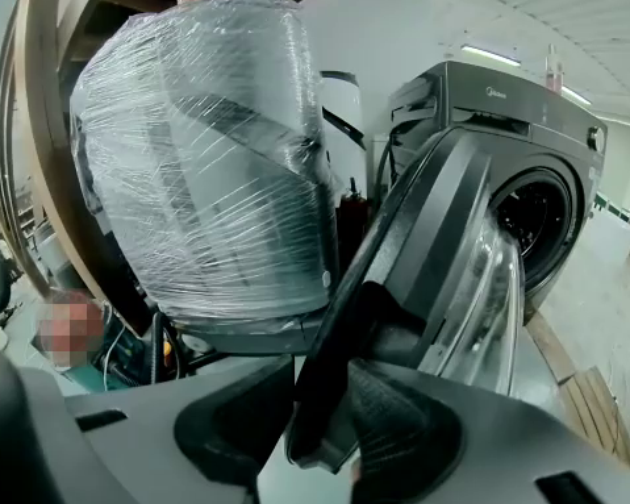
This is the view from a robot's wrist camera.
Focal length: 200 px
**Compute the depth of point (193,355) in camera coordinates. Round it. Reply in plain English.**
The camera is separated from point (193,355) by 27 in.

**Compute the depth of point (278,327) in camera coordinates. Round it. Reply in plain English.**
The camera is separated from point (278,327) by 23 in.

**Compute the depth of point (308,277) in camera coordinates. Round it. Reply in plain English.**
The camera is separated from point (308,277) by 21 in.

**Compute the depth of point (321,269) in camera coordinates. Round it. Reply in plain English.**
The camera is separated from point (321,269) by 21 in.

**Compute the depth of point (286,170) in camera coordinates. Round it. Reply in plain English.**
The camera is separated from point (286,170) by 16 in.

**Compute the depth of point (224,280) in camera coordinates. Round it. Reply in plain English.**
The camera is separated from point (224,280) by 19 in.

